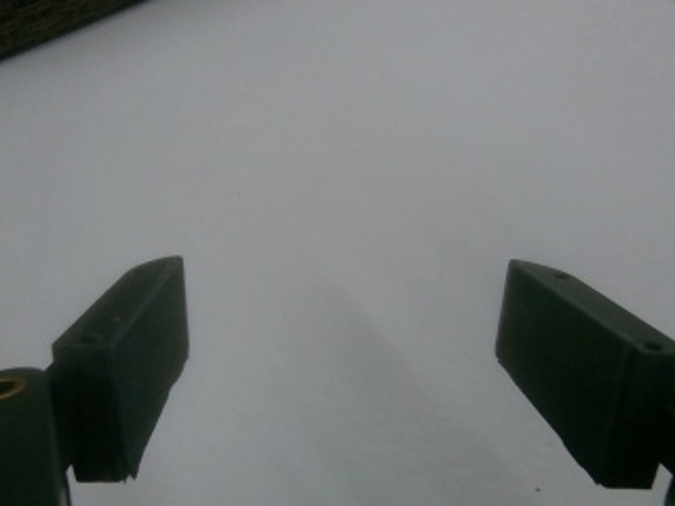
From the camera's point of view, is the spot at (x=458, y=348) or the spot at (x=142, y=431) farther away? the spot at (x=458, y=348)
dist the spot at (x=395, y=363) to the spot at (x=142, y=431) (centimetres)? 14.6 cm
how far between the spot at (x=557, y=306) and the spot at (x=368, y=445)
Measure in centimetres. 12.7 cm
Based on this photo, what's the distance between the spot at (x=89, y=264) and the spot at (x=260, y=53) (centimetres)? 19.1 cm
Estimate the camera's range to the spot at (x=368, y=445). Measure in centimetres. 18.6 cm
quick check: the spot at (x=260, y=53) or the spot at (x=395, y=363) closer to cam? the spot at (x=395, y=363)
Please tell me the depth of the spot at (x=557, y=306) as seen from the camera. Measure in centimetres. 8.3 cm
